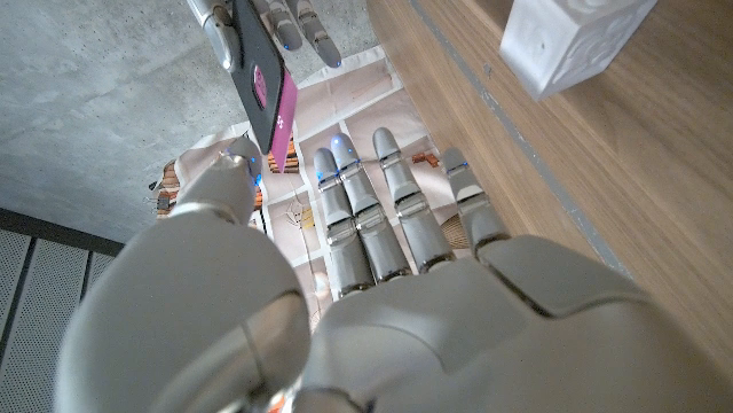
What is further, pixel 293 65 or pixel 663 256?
pixel 293 65

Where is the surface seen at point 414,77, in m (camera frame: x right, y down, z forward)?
(0.127, -0.297, 0.608)

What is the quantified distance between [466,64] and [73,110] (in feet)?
3.66

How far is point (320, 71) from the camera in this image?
2.751 feet

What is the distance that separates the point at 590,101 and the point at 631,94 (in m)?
0.03

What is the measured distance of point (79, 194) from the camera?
3.376ft

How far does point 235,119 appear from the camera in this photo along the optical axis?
3.208 ft

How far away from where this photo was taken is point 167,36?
706 millimetres

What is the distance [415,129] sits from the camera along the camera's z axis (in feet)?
2.24

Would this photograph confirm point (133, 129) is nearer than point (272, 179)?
No

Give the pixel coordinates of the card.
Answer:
(281, 109)

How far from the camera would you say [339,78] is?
0.83 m

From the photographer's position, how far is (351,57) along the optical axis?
0.84 m

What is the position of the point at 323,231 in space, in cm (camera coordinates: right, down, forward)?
(-9.3, 4.1, 63.6)

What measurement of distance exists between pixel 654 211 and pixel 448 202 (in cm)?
39.5

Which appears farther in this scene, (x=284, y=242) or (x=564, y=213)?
(x=284, y=242)

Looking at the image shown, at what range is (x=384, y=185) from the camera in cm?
63.9

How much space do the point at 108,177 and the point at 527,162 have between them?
138.6 cm
